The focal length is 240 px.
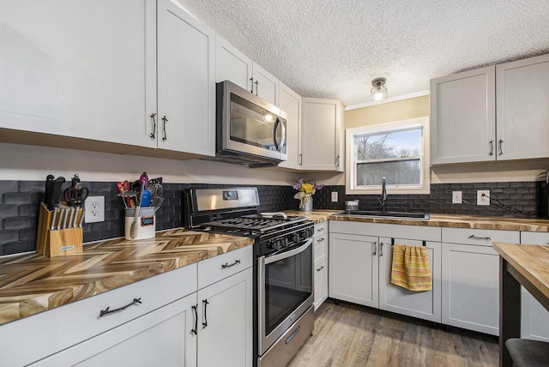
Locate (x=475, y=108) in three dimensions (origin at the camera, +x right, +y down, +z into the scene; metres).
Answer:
(1.76, -0.66, 2.12)

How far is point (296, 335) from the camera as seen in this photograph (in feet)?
5.53

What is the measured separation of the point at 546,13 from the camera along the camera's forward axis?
150 cm

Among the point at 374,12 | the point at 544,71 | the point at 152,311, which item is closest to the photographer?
the point at 152,311

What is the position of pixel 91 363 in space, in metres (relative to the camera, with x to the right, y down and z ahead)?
(-0.54, 0.53, 0.71)

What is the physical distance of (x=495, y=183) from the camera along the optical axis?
88.7 inches

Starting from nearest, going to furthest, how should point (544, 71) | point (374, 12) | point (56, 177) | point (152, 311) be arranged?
point (152, 311) → point (56, 177) → point (374, 12) → point (544, 71)

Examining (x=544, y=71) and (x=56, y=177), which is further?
(x=544, y=71)

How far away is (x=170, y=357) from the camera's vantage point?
93 cm

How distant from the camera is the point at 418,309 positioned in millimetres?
2041

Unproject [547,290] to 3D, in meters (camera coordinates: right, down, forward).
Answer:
(0.78, 0.30, 0.68)

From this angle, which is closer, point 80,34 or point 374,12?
point 80,34

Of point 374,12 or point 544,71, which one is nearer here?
point 374,12

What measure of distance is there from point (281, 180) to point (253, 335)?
1.81 meters

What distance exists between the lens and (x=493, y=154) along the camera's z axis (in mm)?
2047

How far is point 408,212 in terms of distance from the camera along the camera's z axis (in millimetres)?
2641

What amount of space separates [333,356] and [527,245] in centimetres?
134

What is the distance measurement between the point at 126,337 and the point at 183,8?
1733mm

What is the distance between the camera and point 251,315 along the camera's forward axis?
135cm

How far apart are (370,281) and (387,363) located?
68 centimetres

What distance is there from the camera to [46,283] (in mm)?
696

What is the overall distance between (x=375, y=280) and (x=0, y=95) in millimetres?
2579

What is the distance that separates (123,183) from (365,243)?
2.00m
